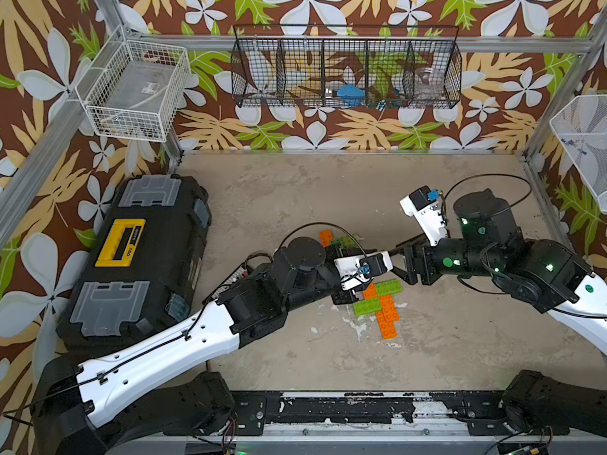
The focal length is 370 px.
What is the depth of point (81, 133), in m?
0.806
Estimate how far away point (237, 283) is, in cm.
55.7
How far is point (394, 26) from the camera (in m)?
0.933
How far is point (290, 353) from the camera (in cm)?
83.9
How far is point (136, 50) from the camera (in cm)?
93.6
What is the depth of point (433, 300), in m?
0.917
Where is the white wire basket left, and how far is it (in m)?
(131, 90), 0.868 m
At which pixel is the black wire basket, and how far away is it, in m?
(399, 66), 0.988 m
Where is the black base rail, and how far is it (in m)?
(484, 412), 0.757 m
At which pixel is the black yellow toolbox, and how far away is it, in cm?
(138, 283), 74.4 cm
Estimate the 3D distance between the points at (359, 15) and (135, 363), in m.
0.842
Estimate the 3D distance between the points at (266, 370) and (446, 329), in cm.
42.5
